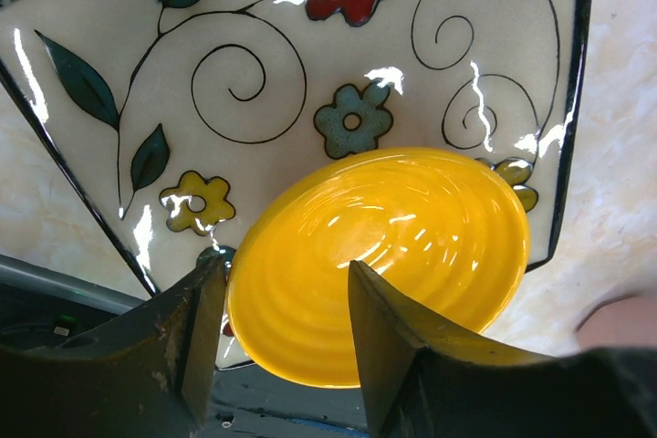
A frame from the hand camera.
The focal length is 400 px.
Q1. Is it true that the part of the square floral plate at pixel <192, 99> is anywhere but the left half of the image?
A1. no

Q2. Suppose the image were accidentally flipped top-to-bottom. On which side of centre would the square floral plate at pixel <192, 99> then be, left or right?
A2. left

